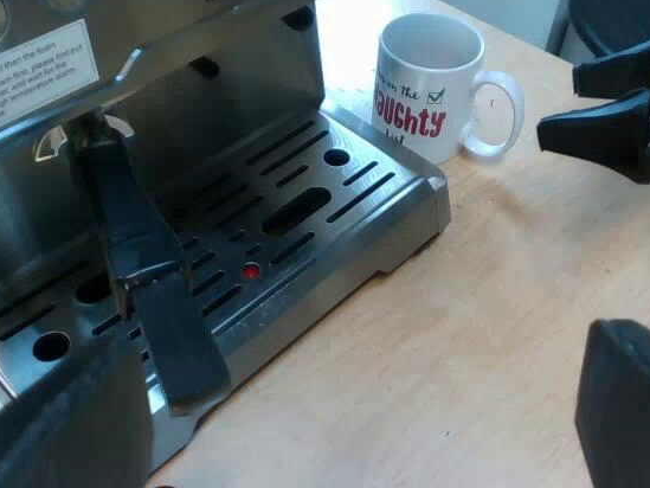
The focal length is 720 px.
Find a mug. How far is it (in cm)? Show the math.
Location: (430, 79)
Opposite edges: (447, 14), (447, 160)
Size in pixels = 160 - 14 = 146 px
Physical size: about 11.5 cm
Depth = focal length * physical size / size in pixels = 720 * 11.5 / 146 = 56.7 cm
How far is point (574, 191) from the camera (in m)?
0.573
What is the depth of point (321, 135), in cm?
51.8
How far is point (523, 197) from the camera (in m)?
0.565
